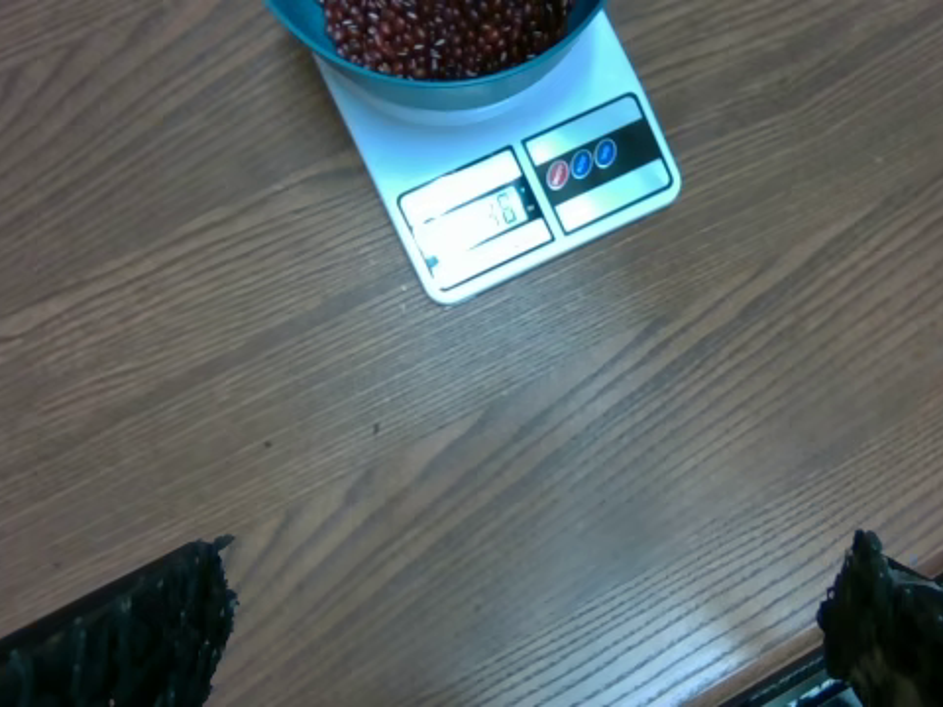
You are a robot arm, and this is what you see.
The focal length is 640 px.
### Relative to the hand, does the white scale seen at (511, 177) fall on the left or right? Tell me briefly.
Left!

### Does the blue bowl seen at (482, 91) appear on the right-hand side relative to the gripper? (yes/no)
No.

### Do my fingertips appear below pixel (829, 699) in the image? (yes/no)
No.

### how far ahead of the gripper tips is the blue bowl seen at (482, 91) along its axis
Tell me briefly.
22.7 centimeters along the approach axis.

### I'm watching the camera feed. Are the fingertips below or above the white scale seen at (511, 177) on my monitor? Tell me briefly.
The fingertips appear below the white scale seen at (511, 177) in the 2D image.

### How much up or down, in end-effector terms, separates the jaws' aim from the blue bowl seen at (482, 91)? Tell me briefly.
Estimate: 5.4 centimeters up.

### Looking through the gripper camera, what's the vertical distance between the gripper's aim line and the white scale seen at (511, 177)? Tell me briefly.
Target offset 0.8 centimeters up.

